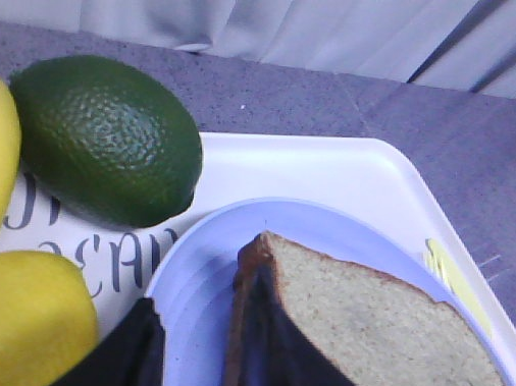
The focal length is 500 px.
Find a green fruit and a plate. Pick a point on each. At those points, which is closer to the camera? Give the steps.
Green fruit: at (112, 143), depth ≈ 19.9 cm
Plate: at (189, 287), depth ≈ 23.0 cm
Comparison: 19.9 < 23.0
Closer to the camera: green fruit
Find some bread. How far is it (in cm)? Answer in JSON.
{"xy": [404, 353], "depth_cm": 20.9}
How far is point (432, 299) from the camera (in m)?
0.252
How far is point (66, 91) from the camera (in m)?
0.196
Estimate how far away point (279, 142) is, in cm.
34.5
